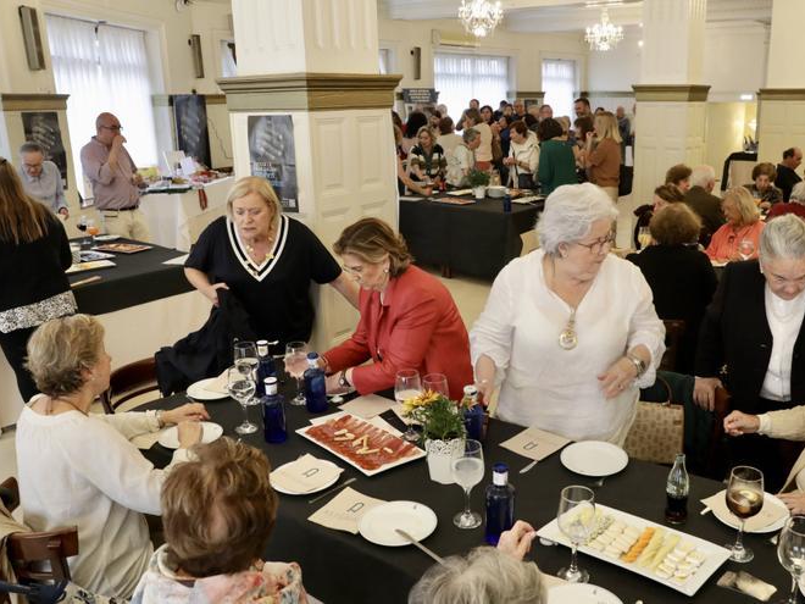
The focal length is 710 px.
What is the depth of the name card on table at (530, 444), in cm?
230.5
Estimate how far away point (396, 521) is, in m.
1.87
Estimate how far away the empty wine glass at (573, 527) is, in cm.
164.2
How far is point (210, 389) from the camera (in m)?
2.71
